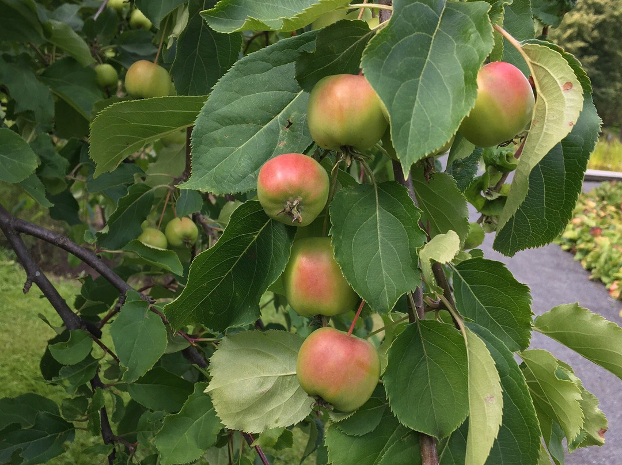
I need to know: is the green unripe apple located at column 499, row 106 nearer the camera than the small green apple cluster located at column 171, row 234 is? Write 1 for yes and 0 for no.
1
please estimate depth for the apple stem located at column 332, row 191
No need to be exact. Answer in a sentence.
The apple stem located at column 332, row 191 sits about 43 centimetres away.
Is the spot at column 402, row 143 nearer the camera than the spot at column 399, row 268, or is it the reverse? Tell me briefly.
Looks like the spot at column 402, row 143.
